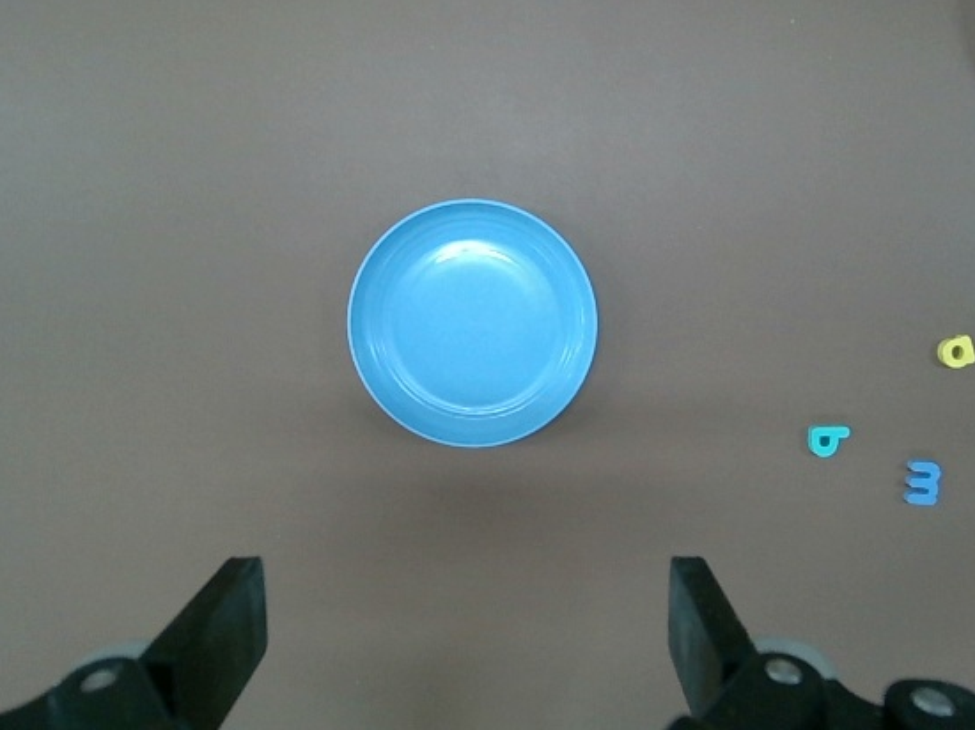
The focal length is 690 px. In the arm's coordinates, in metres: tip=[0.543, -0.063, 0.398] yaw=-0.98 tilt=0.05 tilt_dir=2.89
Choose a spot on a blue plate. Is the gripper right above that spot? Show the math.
Blue plate: at (474, 312)
Going straight down, the gripper lands at: (518, 330)
Error right in the picture ~ -0.035 m
Error up in the picture ~ 0.015 m
Picture right, in the arm's axes = (cos(yaw), sin(yaw)) = (cos(-0.98), sin(-0.98)) = (0.557, -0.830)
Picture up, in the arm's axes = (-sin(yaw), cos(yaw)) = (0.830, 0.557)
Move = error right * picture right + error up * picture up = -0.035 * (0.557, -0.830) + 0.015 * (0.830, 0.557) = (-0.007, 0.037) m
New position = tip + move = (0.543, -0.063) + (-0.007, 0.037) = (0.536, -0.026) m
Length of the move = sqrt((-0.007)**2 + 0.037**2) = 0.038 m
Lined up (within 0.02 m)? 0.038 >= 0.02, so no
